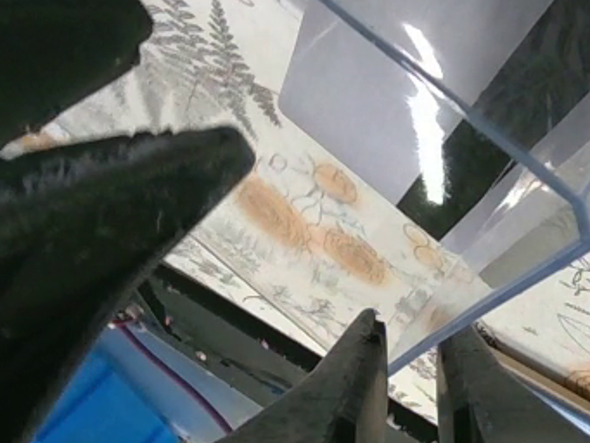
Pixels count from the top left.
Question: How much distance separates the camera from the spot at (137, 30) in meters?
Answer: 0.123

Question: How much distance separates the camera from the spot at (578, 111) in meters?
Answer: 0.107

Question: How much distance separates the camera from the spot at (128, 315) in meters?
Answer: 0.588

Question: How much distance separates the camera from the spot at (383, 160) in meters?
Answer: 0.158

